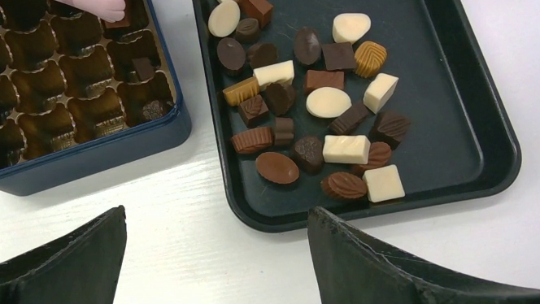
Q1. The dark square chocolate at (339, 54) stays where it is. Does the black tray at (457, 156) need to be moved left or right to reach it?
A1. Left

Q2. Please say whether the dark square chocolate at (339, 54) is narrow enough for gripper fingers that open to 5.4 centimetres. Answer yes or no.
A2. Yes

Q3. To get the dark square chocolate at (339, 54) onto the black tray at (457, 156), is the required image direction down or up?
A3. Down

